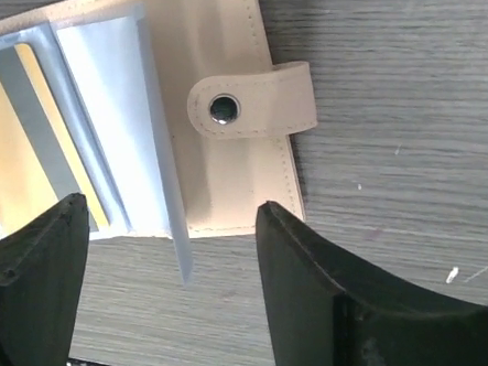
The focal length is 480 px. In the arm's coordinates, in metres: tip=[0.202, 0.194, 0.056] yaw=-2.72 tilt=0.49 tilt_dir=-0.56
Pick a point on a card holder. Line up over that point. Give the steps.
Card holder: pixel (238, 103)
Going straight down, the gripper lands at: (206, 146)
Error right in the picture ≈ 0.013 m
Error up in the picture ≈ 0.022 m
Picture right, in the arm's axes = (cos(yaw), sin(yaw)) = (cos(-2.72), sin(-2.72)) = (-0.912, -0.409)
Picture up, in the arm's axes = (-sin(yaw), cos(yaw)) = (0.409, -0.912)
Move = error right · picture right + error up · picture up = 0.013 · (-0.912, -0.409) + 0.022 · (0.409, -0.912) = (-0.003, -0.025) m
New position = tip + move = (0.202, 0.194) + (-0.003, -0.025) = (0.199, 0.169) m
Distance to move = √((-0.003)² + (-0.025)²) = 0.025 m
Lined up before moving (within 0.02 m)? 0.025 ≥ 0.02, so no
